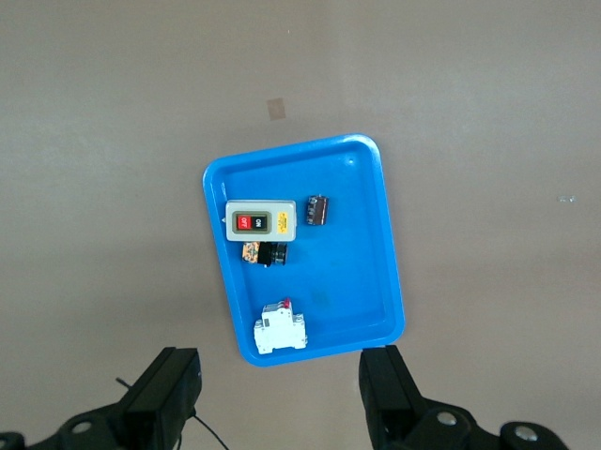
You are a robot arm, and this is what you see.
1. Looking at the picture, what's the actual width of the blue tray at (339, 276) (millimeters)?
260
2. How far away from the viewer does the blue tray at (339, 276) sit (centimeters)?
58.5
